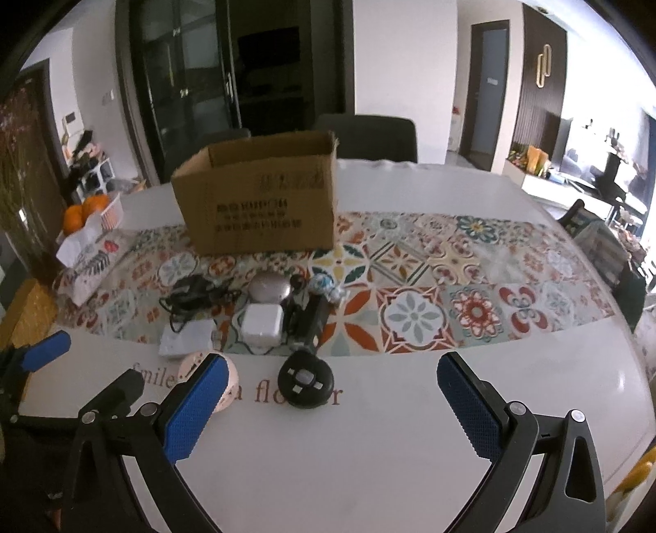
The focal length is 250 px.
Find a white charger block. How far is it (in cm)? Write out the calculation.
Pixel: (263, 319)
Edges: (260, 347), (263, 303)
Size in the image = sqrt((263 - 260)^2 + (347 - 303)^2) = 44 px
Real size: about 4.9 cm
Distance = focal length * real size / size in the image = 250 * 4.9 / 44 = 27.8 cm
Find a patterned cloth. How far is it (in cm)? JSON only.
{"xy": [429, 282], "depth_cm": 33.6}
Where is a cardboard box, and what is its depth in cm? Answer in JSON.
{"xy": [256, 193], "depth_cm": 29.7}
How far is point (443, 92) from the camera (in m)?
1.07
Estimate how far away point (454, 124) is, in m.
2.77
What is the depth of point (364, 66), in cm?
99.8
